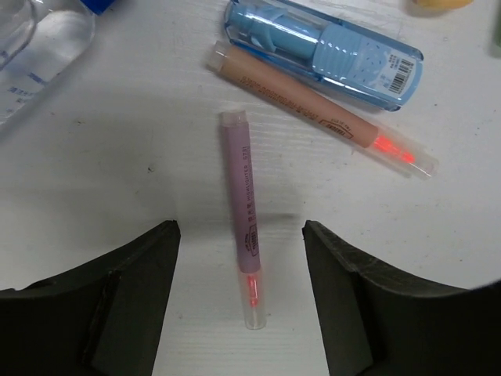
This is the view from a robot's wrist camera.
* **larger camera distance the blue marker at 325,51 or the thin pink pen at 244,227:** The thin pink pen.
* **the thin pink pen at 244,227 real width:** 0.011 m.
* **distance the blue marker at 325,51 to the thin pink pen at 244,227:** 0.087 m.
